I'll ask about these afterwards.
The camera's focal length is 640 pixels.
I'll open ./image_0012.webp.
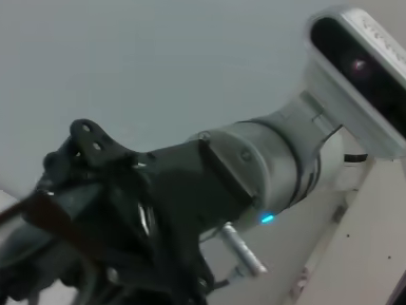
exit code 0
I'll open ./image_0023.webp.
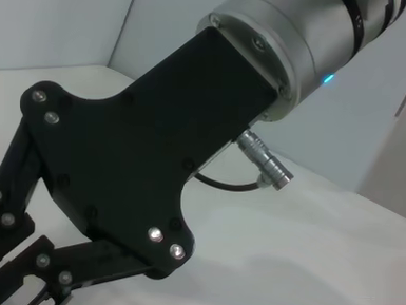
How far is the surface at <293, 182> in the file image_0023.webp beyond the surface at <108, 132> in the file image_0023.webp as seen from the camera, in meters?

The surface at <293, 182> in the file image_0023.webp sits 0.555 meters further back.

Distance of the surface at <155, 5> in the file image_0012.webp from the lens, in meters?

Depth: 0.780 meters.

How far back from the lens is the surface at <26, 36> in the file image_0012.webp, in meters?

0.792 meters, roughly.

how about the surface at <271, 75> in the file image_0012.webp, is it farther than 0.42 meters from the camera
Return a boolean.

True

